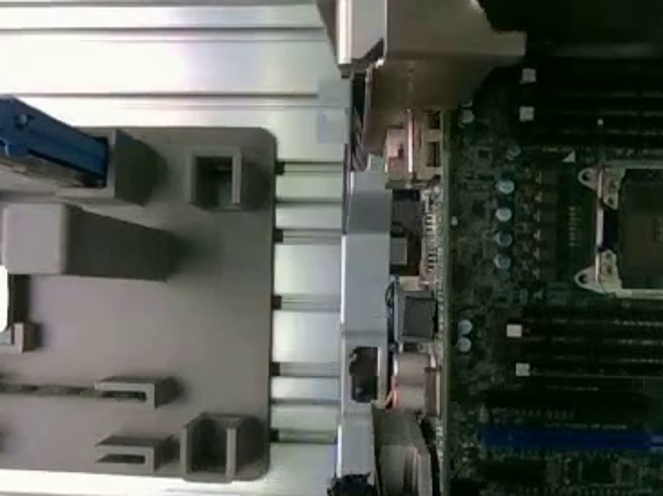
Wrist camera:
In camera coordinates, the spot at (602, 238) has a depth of 381 millimetres.
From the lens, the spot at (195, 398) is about 419 millimetres away.
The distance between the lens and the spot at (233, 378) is 417 millimetres.
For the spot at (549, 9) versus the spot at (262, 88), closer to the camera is the spot at (549, 9).
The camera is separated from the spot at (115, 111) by 443 millimetres.
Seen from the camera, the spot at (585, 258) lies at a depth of 382 millimetres.
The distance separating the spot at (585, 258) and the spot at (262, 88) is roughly 210 millimetres.
